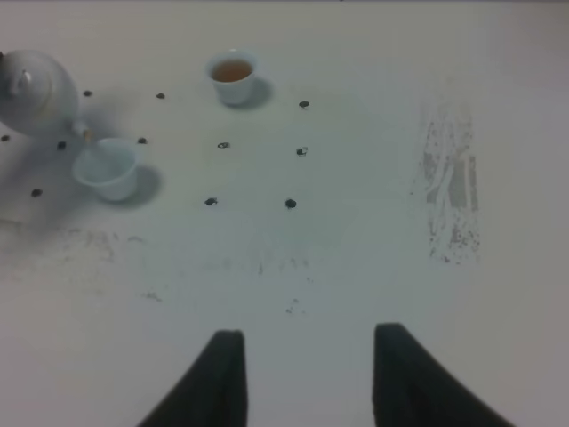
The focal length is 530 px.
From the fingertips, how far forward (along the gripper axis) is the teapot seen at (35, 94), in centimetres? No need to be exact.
36 cm
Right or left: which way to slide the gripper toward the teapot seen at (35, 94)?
left
